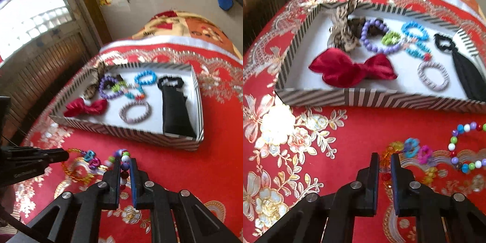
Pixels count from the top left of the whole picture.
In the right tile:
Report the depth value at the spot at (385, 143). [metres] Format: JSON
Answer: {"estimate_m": 0.157}
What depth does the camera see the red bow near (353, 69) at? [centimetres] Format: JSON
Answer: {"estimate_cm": 15.2}
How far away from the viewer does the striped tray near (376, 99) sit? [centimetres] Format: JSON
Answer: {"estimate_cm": 15.1}
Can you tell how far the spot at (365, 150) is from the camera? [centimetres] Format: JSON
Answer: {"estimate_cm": 15.3}
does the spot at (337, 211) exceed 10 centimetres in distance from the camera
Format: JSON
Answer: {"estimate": false}
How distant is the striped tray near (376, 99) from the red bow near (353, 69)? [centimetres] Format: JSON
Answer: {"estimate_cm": 4.3}
